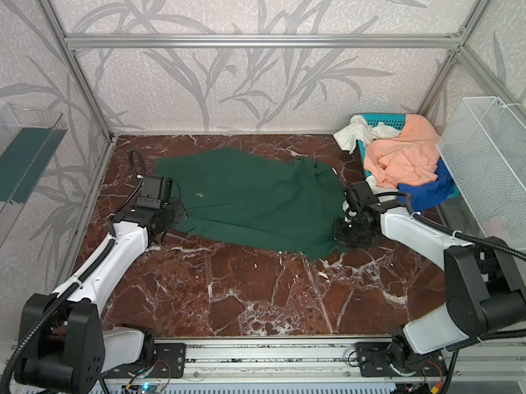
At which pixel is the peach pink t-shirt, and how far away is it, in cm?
(409, 157), 103.5 cm
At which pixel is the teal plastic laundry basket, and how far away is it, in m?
(397, 122), 1.173 m
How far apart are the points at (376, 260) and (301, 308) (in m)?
0.268
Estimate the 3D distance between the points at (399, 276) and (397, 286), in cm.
3.0
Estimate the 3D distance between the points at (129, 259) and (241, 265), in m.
0.421
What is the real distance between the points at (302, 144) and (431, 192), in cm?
46.4
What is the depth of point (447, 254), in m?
0.477
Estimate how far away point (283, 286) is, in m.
0.868
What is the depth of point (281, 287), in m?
0.866
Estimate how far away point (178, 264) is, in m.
0.910
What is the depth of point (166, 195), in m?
0.703
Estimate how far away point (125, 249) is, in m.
0.536
